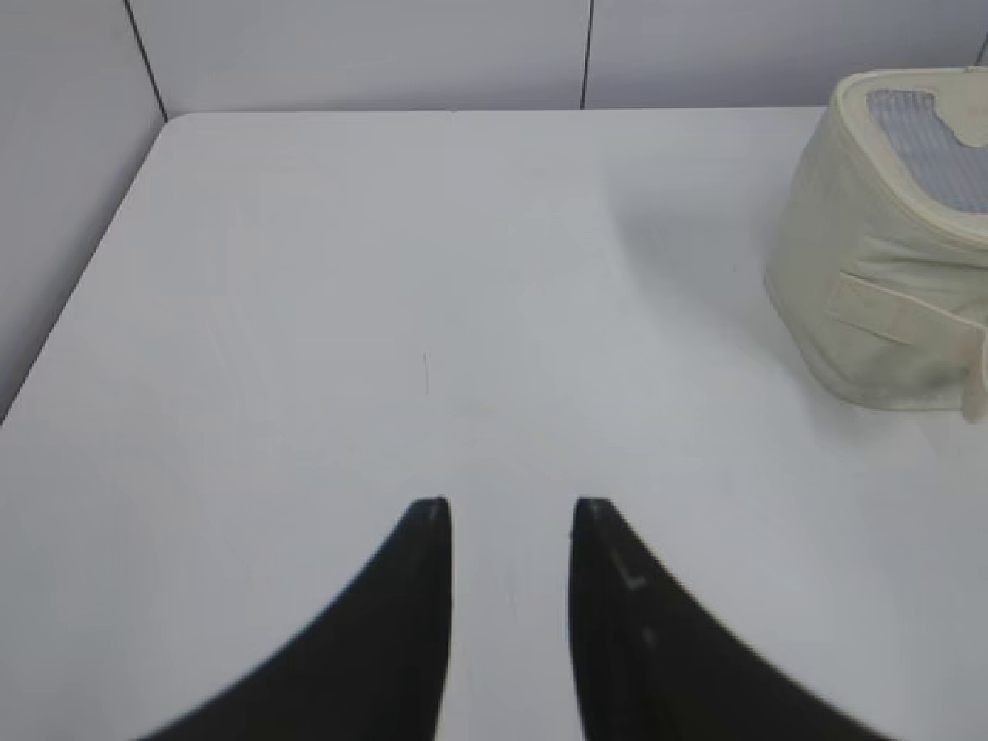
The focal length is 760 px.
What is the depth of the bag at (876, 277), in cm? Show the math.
Real size: about 19.8 cm
Edge pixels: (876, 73), (876, 406)
Size in the image = 406 - 73 = 333 px
Distance from the camera = focal length * real size / size in the image = 760 * 19.8 / 333 = 45.2 cm
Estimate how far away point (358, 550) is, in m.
0.415
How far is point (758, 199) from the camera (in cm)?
64.7
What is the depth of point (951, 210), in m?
0.379
